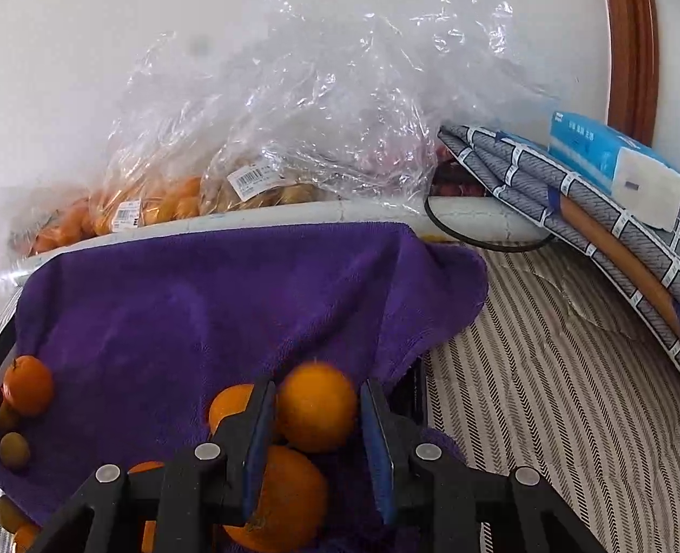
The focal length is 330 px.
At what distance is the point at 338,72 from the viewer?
0.810 ft

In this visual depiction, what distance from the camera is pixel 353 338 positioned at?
169 millimetres

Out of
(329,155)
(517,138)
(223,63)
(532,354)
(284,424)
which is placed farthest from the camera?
(223,63)

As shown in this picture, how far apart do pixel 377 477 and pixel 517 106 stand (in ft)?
0.670

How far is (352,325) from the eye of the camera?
17.4cm

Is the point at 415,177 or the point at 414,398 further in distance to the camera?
the point at 415,177

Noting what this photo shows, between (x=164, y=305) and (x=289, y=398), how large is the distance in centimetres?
14.3

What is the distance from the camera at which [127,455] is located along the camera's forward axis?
128 millimetres

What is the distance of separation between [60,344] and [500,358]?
31.4 cm

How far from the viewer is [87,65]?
0.876ft

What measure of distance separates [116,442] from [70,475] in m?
0.041

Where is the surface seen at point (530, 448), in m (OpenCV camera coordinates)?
(0.090, 0.076, 0.120)

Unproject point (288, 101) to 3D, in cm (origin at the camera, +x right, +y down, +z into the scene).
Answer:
(-4.5, -16.4, 27.9)

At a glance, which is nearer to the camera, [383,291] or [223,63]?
[383,291]

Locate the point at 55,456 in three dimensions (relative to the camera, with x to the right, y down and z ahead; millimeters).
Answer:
(-169, 105, 122)

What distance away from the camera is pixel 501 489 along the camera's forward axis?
0.212 ft

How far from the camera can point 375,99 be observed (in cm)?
22.6

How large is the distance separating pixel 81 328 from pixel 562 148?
1.577ft

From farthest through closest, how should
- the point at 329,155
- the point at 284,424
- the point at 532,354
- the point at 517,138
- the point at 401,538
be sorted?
the point at 329,155 > the point at 517,138 > the point at 532,354 > the point at 284,424 > the point at 401,538

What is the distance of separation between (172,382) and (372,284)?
0.412 ft

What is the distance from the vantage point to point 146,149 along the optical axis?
1.073ft

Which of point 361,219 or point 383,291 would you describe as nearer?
point 383,291

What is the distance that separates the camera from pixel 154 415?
0.146m
